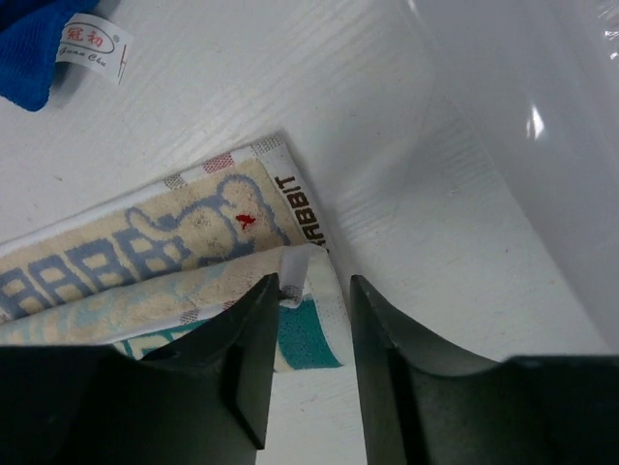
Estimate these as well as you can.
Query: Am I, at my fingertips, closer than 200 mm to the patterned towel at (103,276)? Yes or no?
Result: Yes
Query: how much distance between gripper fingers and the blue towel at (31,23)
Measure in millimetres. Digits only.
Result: 149
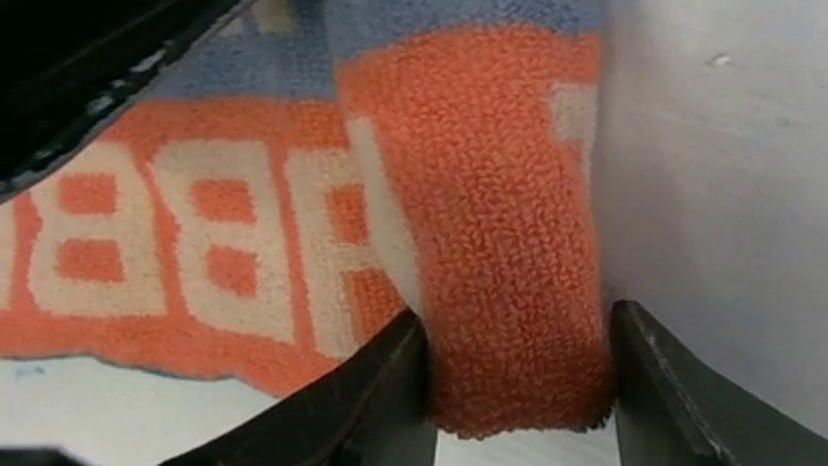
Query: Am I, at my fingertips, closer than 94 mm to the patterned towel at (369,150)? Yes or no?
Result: Yes
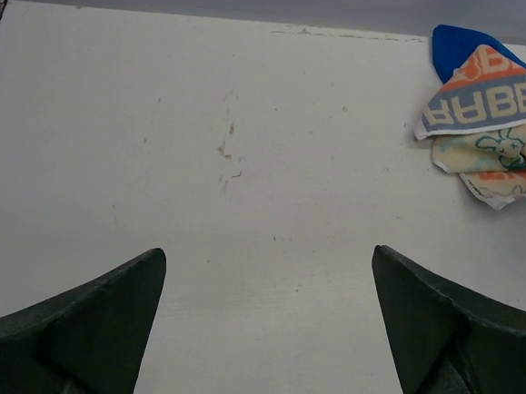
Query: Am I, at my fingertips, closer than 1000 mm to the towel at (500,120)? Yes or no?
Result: Yes
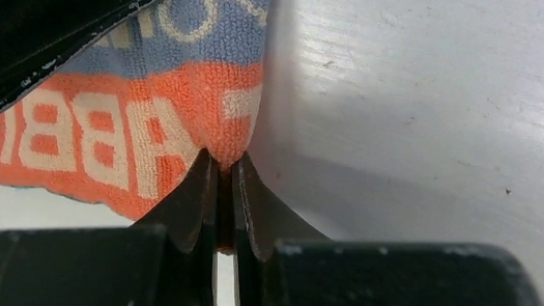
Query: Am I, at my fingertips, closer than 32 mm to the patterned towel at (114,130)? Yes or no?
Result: No
